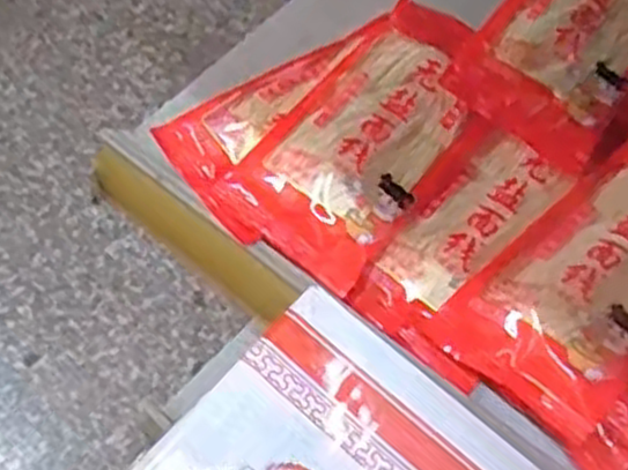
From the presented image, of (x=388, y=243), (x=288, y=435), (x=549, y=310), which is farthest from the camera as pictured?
(x=388, y=243)

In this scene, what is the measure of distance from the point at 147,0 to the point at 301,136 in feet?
2.59

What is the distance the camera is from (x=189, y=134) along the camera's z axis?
450 millimetres

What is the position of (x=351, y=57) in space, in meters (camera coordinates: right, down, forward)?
(0.018, -0.088, 0.447)

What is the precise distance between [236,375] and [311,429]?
0.03 metres

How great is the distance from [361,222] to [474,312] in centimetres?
6.7

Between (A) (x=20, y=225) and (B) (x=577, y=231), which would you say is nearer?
(B) (x=577, y=231)

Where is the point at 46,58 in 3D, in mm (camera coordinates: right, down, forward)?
(-326, -217, 1129)

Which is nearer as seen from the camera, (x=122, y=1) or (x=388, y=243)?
(x=388, y=243)

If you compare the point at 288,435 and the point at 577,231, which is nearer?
the point at 288,435

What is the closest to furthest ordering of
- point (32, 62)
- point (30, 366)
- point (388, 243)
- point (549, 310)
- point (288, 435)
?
point (288, 435) → point (549, 310) → point (388, 243) → point (30, 366) → point (32, 62)

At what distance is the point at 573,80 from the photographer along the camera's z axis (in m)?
0.43

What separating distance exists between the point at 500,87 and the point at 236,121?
13.2 cm

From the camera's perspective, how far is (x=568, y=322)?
36.4 centimetres

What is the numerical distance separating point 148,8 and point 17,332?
436mm

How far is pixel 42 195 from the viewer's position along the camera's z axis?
1.03 metres

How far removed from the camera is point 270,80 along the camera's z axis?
46.4 centimetres

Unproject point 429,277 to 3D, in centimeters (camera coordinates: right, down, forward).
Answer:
(5.2, 1.9, 40.6)

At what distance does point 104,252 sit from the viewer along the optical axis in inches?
39.16

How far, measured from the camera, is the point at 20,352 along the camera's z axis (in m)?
0.95

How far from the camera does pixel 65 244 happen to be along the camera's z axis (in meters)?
1.00

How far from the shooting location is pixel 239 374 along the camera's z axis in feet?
1.04

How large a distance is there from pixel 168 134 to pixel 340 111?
86mm
